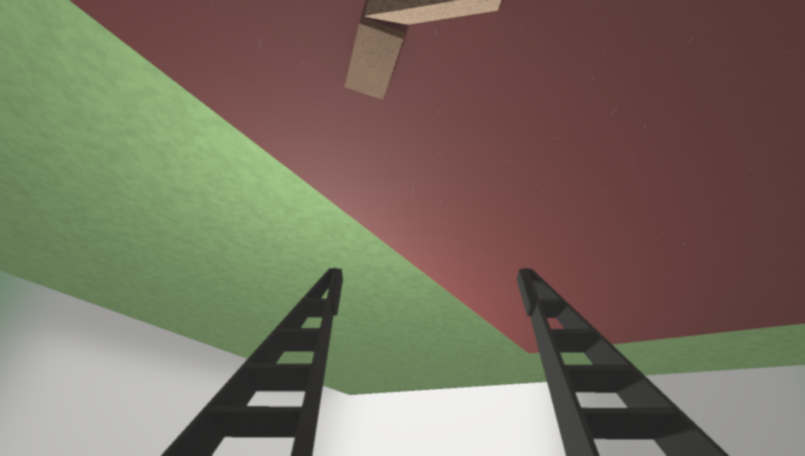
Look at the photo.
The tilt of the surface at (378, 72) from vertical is 90°.
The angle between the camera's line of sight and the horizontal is 35°.
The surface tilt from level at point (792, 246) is 0°.
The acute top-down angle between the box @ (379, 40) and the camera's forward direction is 14°.
